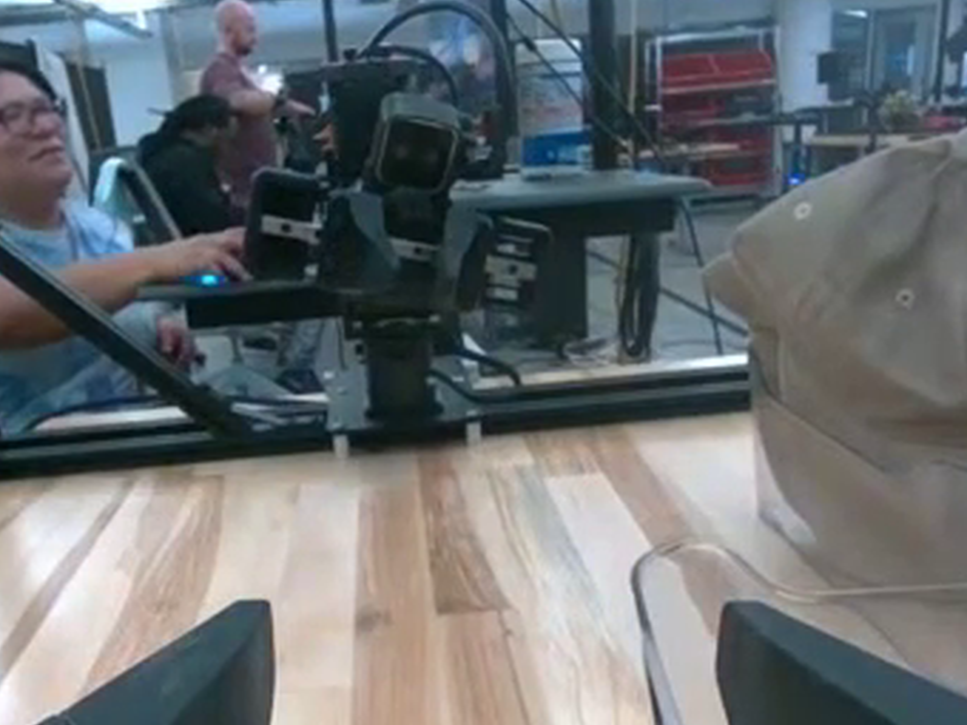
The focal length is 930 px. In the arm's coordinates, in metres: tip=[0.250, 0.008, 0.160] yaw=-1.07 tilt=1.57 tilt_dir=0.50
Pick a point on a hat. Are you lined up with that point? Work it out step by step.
Hat: at (914, 271)
Spot straight below the gripper: below the picture
Offset right in the picture ≈ 0.225 m
Offset up in the picture ≈ 0.340 m
Picture right, in the arm's axes = (cos(yaw), sin(yaw)) = (cos(-1.07), sin(-1.07)) = (0.480, -0.877)
Picture up, in the arm's axes = (-sin(yaw), cos(yaw)) = (0.877, 0.480)
Move = offset right × picture right + offset up × picture up = 0.225 × (0.480, -0.877) + 0.340 × (0.877, 0.480) = (0.406, -0.034) m
Target = tip + move = (0.250, 0.008) + (0.406, -0.034) = (0.656, -0.026) m
Length of the move = √(0.406² + (-0.034)²) = 0.407 m
Lined up (within 0.02 m)? 0.407 ≥ 0.02, so no
